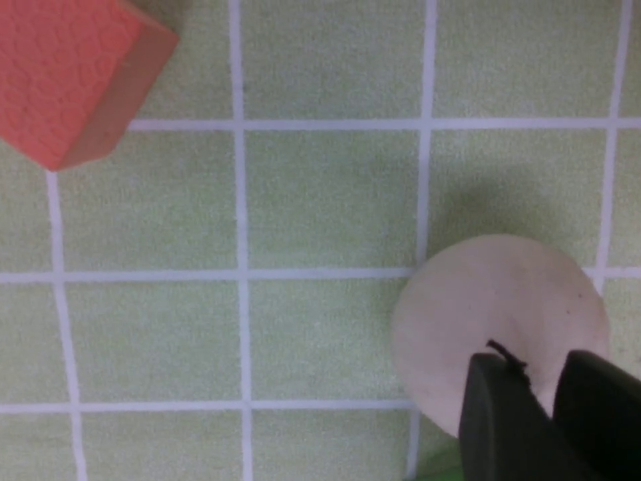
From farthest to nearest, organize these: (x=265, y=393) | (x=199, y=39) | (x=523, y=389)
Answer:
(x=265, y=393)
(x=199, y=39)
(x=523, y=389)

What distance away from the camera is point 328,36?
148 millimetres

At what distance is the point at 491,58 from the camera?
0.15 m

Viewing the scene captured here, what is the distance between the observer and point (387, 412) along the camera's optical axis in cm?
17.0

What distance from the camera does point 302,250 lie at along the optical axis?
159 mm

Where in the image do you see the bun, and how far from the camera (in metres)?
(497, 300), 0.130 metres

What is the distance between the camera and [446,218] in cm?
15.9

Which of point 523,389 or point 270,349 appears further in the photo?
point 270,349

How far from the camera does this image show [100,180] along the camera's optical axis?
0.15m

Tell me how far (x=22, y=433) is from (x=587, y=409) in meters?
0.14

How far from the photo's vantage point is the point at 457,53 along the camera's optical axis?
0.494 feet

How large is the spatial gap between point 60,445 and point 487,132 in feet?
0.47

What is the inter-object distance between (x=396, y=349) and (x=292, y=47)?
7.7 cm

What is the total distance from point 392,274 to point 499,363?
0.181ft

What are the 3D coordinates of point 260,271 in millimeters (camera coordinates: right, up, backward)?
(-16, -8, -159)

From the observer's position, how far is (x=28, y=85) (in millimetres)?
112

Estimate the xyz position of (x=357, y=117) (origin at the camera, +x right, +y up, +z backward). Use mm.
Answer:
(9, 31, -152)

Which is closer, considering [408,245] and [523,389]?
[523,389]
